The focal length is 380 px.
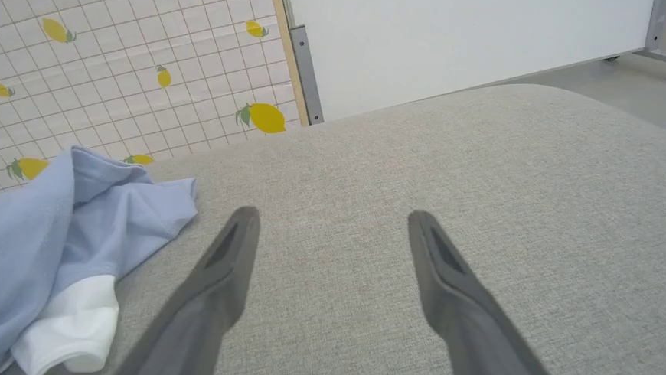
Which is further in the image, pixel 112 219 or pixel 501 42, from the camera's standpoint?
pixel 501 42

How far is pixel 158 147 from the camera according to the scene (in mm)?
868

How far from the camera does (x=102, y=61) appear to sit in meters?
0.76

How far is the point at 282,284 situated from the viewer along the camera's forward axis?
227mm

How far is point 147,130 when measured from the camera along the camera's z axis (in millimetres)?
845

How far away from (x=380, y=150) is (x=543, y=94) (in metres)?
0.21

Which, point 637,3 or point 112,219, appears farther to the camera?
point 637,3

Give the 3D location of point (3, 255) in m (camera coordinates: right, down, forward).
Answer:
(-0.180, 0.037, 0.198)

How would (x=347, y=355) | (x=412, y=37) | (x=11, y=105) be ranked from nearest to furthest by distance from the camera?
(x=347, y=355)
(x=11, y=105)
(x=412, y=37)

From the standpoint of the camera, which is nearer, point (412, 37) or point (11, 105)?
point (11, 105)

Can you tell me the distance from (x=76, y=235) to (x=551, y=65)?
4.163ft

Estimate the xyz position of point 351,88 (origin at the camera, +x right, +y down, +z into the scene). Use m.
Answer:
(0.057, -0.277, 1.062)

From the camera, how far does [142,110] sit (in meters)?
0.82

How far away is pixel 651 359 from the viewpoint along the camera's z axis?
0.546 feet

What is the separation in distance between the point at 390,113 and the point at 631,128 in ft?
0.73

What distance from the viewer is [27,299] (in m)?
0.20

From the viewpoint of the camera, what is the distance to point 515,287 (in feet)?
0.67

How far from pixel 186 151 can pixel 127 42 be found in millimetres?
260

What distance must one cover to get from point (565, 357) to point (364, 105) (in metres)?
0.96

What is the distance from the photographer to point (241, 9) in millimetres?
752

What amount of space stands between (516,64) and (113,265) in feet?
3.87

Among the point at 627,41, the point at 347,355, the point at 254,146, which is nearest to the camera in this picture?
the point at 347,355

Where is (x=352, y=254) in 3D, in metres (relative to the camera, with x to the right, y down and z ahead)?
(0.013, 0.043, 0.240)
